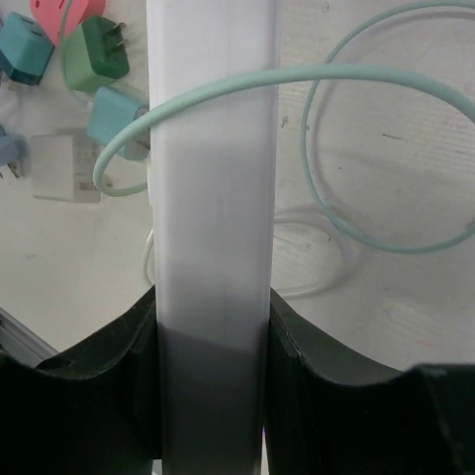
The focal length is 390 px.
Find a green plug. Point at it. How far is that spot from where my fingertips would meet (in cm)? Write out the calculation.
Where the fingertips would meet: pixel (214, 290), depth ~ 14.9 cm
Green plug: pixel (94, 58), depth ~ 28.0 cm
Ahead = object depth - fingertip depth = 28.0 - 14.9 = 13.1 cm
Right of the fingertips ~ -8.8 cm
Down from the fingertips ~ -15.2 cm
Straight-line distance = sqrt(ahead**2 + right**2 + down**2) = sqrt(13.1**2 + (-8.8)**2 + (-15.2)**2) = 21.9 cm
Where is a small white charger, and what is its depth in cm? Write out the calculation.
Location: (65, 155)
Edge pixels: (65, 130), (65, 200)
Size in pixels = 200 - 130 = 70 px
Physical size ~ 5.5 cm
Depth = focal length * physical size / size in pixels = 390 * 5.5 / 70 = 30.6 cm
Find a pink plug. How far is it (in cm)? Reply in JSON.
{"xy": [46, 17], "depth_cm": 31.6}
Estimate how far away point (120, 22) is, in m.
0.293
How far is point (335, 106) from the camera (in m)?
0.221
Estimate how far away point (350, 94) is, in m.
0.216
